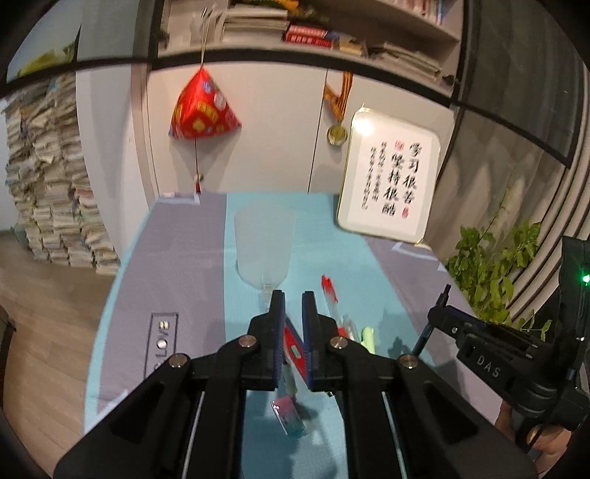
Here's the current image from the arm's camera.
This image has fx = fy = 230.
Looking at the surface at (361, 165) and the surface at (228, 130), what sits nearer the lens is the surface at (361, 165).
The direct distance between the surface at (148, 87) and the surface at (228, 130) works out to 302 mm.
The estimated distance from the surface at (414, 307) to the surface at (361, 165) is 267 mm.
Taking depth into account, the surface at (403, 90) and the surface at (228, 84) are 537 mm apart.
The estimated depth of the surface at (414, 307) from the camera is 302 mm.
